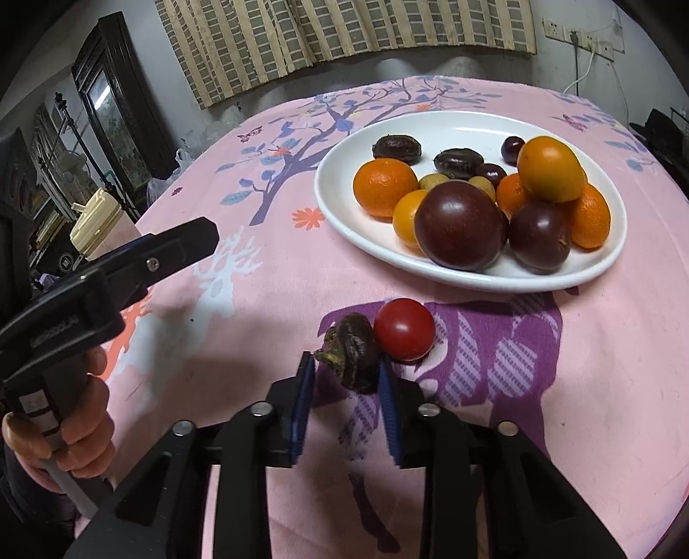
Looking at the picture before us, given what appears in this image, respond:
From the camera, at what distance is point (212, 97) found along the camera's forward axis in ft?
2.850

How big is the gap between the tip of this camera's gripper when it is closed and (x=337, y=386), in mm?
13

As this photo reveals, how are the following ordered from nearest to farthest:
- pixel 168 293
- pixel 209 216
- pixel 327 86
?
1. pixel 168 293
2. pixel 209 216
3. pixel 327 86

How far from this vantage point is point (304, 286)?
6.85 inches

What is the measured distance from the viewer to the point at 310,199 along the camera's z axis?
0.773 ft

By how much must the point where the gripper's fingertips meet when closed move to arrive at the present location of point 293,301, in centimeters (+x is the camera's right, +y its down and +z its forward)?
(-3.5, -3.1, 4.0)

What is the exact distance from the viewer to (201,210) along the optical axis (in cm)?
30.3

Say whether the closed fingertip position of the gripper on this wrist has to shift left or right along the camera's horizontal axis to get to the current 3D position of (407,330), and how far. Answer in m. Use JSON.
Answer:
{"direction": "right", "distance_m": 0.025}

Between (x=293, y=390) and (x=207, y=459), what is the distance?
0.133ft

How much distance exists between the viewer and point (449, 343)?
12.7 centimetres

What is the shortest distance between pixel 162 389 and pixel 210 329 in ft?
0.206

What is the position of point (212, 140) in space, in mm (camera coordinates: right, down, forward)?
(-606, -691, 941)

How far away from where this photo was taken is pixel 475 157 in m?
0.177

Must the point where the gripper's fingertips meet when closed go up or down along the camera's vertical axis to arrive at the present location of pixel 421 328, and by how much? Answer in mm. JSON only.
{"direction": "up", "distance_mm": 21}

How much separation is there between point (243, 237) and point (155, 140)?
1.496 meters

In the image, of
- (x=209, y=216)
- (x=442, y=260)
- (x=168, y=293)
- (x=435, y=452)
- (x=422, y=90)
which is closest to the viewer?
(x=435, y=452)

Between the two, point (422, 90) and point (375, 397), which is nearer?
point (375, 397)

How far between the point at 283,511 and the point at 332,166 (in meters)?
0.245

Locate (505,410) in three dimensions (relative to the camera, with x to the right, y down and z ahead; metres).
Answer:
(0.074, 0.055, 0.099)

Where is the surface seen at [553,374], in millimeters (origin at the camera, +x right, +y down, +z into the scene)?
(103, 41, 98)

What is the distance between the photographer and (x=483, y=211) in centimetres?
9.4

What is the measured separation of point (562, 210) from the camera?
0.107 m

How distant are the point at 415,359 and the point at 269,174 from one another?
289 millimetres

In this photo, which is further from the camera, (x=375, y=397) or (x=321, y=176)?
(x=321, y=176)

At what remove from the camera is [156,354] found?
17.7 centimetres

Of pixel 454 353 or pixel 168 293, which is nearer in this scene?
pixel 454 353

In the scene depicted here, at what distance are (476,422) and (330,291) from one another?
4.41 inches
